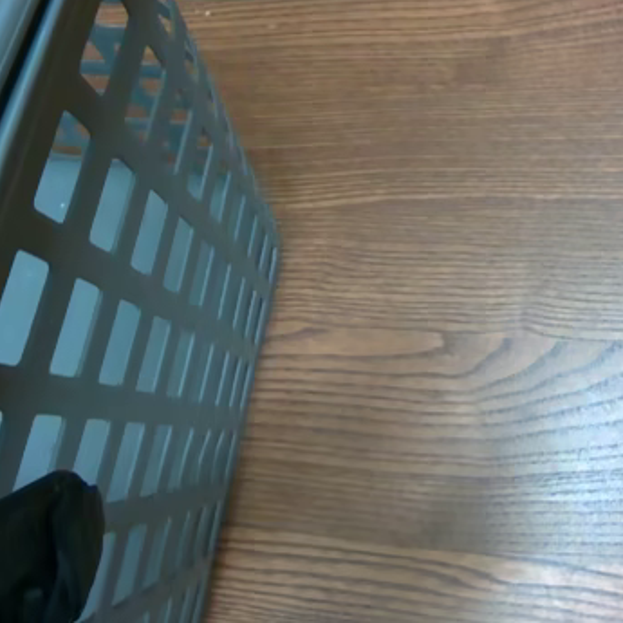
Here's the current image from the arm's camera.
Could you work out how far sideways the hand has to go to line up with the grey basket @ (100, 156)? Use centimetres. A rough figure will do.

My estimate is 7 centimetres left.

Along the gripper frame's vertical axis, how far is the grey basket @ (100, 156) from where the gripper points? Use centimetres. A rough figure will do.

You'd move 4 centimetres up.

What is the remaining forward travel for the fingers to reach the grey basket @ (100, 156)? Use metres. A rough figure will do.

Approximately 0.08 metres.

